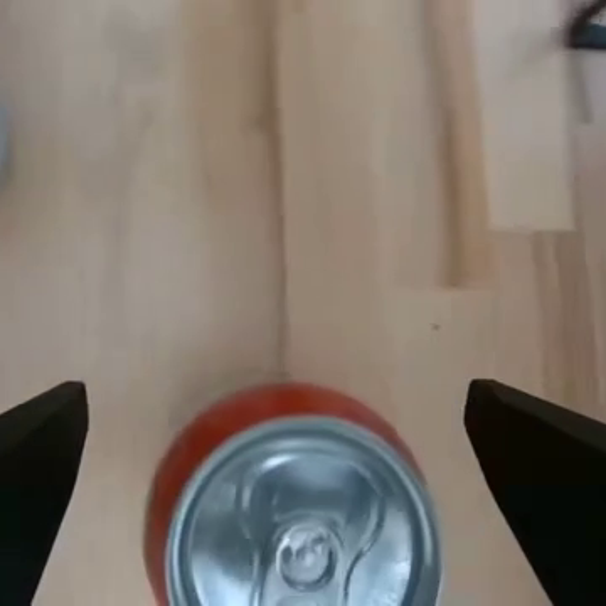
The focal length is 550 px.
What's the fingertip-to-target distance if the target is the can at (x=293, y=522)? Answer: The can at (x=293, y=522) is 2.3 cm away.
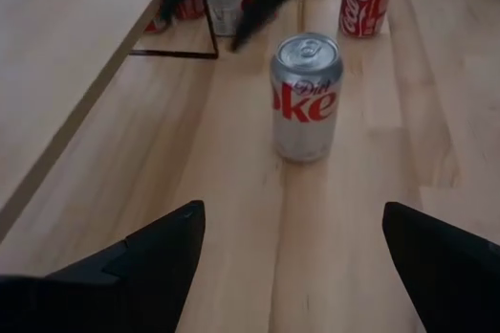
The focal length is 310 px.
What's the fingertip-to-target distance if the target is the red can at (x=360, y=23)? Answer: The red can at (x=360, y=23) is 41.6 cm away.
